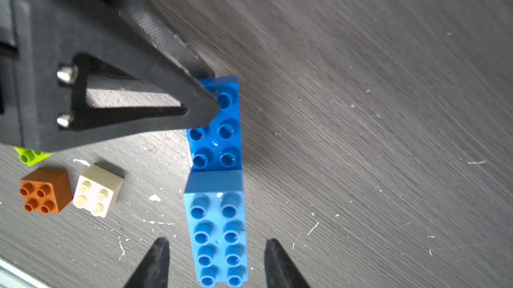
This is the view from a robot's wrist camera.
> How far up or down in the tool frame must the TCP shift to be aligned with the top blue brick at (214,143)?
up: 0.9 inches
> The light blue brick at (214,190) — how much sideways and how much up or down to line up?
left: 0.5 inches, then up: 0.3 inches
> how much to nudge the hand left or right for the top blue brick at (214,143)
left: 0.5 inches
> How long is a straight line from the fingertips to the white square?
6.0 inches
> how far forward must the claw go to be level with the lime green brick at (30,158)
3.5 inches
